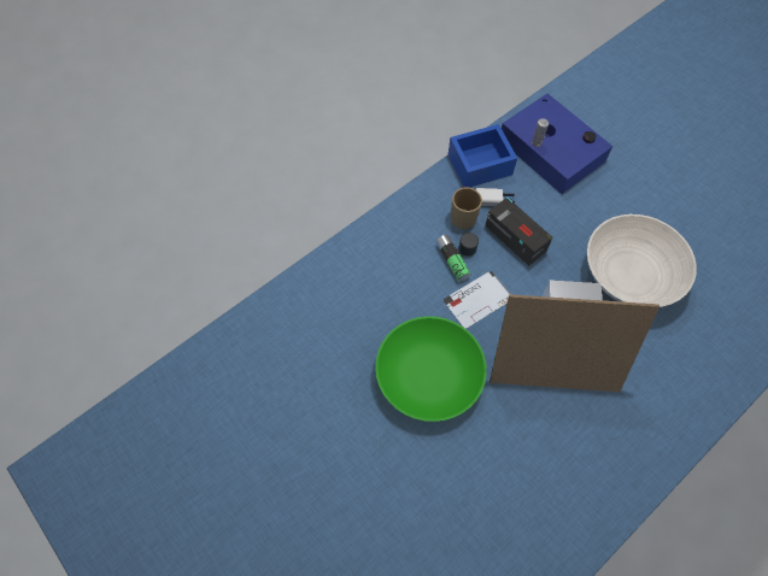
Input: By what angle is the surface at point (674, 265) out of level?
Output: Approximately 49 deg.
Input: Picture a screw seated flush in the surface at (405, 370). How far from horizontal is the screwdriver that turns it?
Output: Approximately 88 deg.
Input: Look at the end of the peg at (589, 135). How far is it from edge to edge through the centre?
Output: Approximately 0.8 inches.
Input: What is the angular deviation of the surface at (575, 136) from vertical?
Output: Approximately 89 deg.
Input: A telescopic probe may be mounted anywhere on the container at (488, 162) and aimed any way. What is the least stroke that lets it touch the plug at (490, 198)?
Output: Approximately 0.5 inches.
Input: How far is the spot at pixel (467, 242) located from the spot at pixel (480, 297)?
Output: Approximately 3.2 inches.
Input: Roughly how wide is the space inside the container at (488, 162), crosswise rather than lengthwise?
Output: Approximately 2.2 inches.
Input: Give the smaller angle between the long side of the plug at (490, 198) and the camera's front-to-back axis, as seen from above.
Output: Approximately 86 deg.
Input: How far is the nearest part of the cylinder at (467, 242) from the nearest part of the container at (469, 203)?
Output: Approximately 0.7 inches.
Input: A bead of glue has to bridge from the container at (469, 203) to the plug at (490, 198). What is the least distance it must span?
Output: Approximately 0.4 inches.
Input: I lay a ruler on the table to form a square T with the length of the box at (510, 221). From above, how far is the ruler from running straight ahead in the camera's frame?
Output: Approximately 50 deg.
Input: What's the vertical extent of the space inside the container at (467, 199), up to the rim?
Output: Approximately 1.8 inches.
